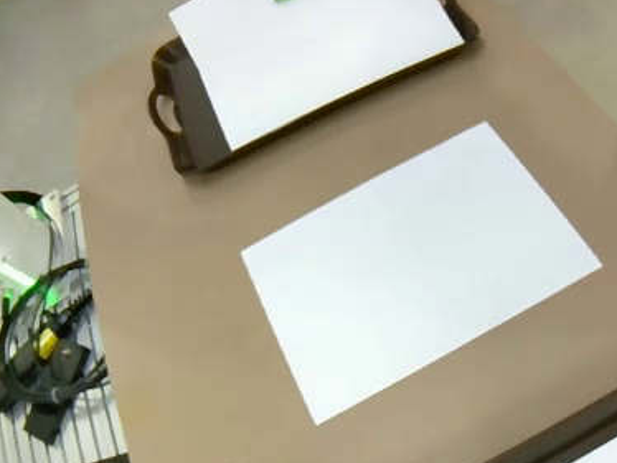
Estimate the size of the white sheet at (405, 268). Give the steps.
Physical size ≈ 25.7 cm
Endpoints: (277, 339), (543, 193)
Size in the image = √((543 - 277)² + (339 - 193)²) = 303 px
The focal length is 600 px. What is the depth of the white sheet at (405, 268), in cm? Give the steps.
Distance = focal length · physical size / size in the image = 600 · 25.7 / 303 = 50.9 cm
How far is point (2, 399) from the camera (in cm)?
62.6
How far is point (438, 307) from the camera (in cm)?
47.8
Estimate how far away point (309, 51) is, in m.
0.581
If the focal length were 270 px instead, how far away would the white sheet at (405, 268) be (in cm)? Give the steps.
Distance = focal length · physical size / size in the image = 270 · 25.7 / 303 = 22.9 cm
